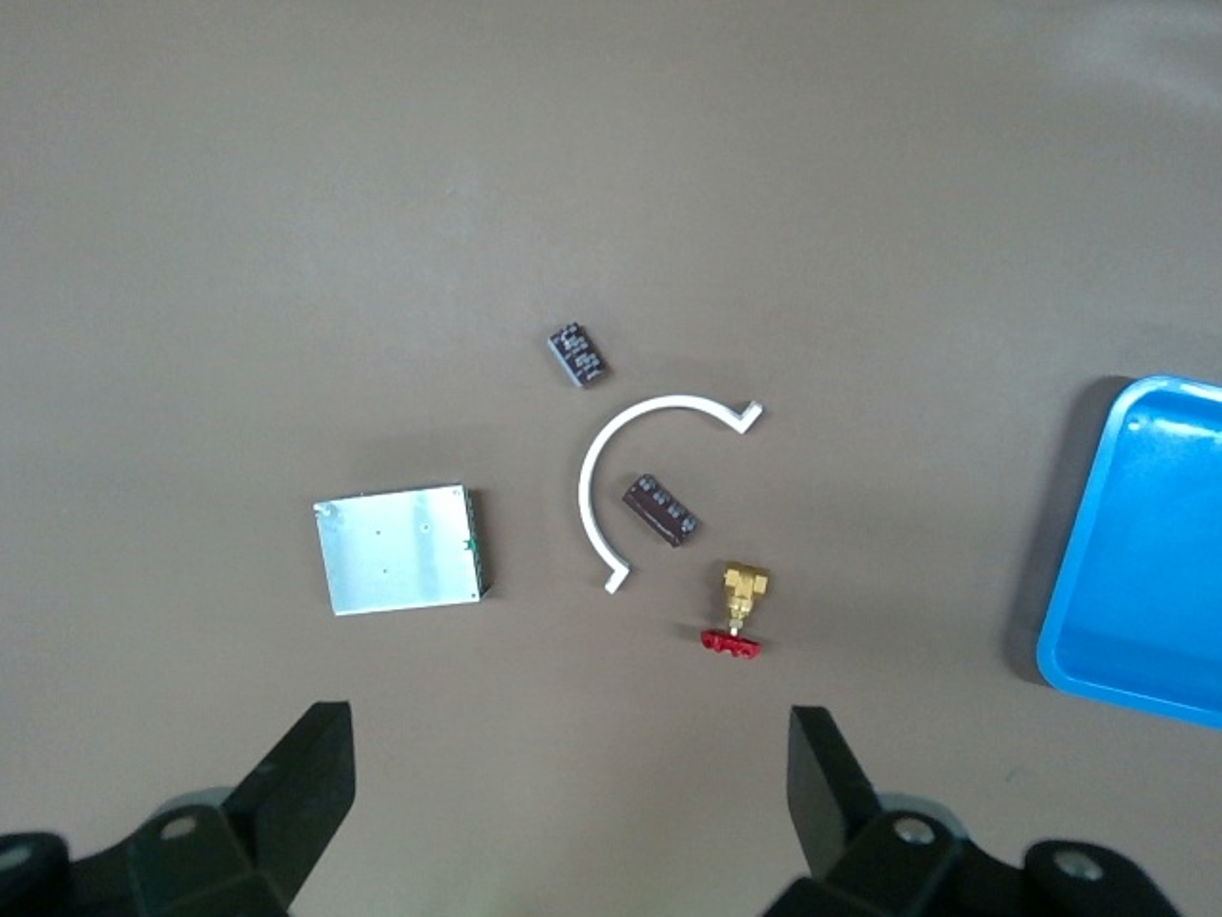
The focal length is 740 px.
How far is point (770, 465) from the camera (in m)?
0.627
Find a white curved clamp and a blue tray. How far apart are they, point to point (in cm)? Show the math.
White curved clamp: pixel (739, 421), depth ≈ 60.1 cm
Blue tray: pixel (1131, 635), depth ≈ 61.8 cm
Gap across the image ≈ 37.9 cm
Depth gap = 61.8 - 60.1 = 1.7 cm
Distance = √(gap across the image² + depth gap²) = √(37.9² + 1.7²) = 37.9 cm
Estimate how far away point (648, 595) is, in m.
0.648
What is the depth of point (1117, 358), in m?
0.596
